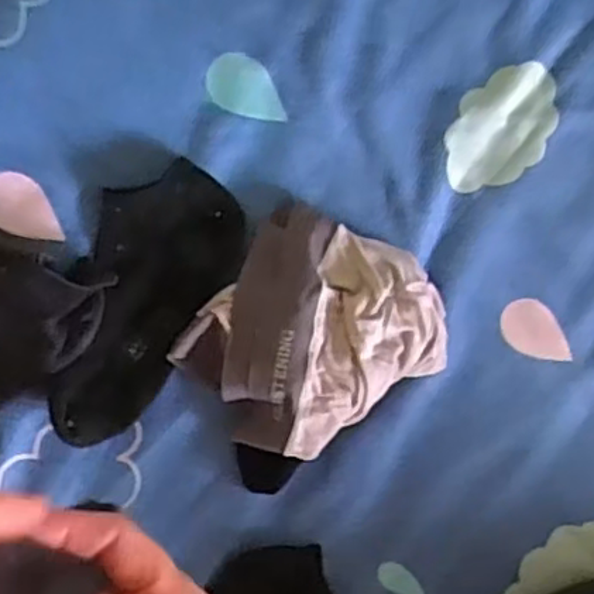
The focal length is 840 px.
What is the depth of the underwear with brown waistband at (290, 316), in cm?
58.2
